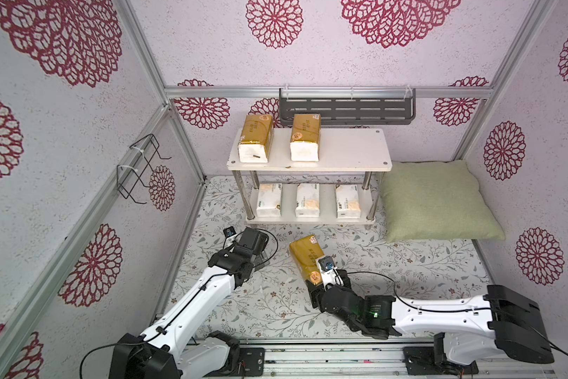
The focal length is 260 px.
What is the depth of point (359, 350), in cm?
78.7
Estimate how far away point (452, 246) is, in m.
1.005
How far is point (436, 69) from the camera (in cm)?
91.1
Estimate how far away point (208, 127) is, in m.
1.082
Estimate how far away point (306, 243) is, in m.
0.794
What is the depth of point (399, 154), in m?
1.193
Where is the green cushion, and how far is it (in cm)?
(443, 200), 97.4 cm
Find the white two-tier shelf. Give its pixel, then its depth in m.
(337, 188), 1.039 m
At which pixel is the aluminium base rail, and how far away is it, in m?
(358, 357), 0.772 m
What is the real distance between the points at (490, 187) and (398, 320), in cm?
77.2
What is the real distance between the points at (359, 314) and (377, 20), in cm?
83.6
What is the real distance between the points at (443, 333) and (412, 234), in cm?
35.2
